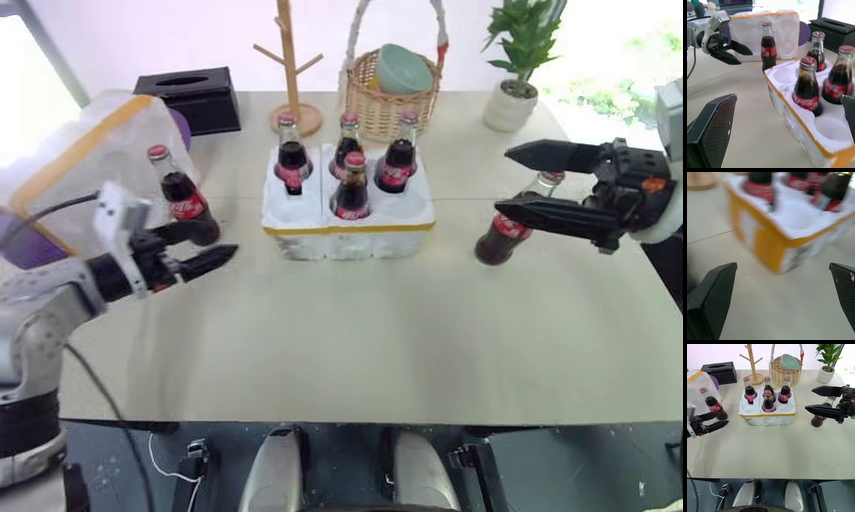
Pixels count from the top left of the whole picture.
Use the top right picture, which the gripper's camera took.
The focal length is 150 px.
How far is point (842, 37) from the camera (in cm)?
59.2
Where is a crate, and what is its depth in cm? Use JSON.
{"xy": [810, 132], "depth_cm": 23.6}
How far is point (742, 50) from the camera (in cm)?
48.1
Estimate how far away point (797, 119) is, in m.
0.27
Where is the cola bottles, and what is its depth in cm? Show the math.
Position in the image: (806, 92)
Edge pixels: (801, 60), (808, 109)
Apparent span = √((808 − 801)² + (109 − 60)²) = 49 px
Physical span ≈ 9.3 cm
Distance = focal length × physical span / apparent span = 150 × 9.3 / 49 = 28.5 cm
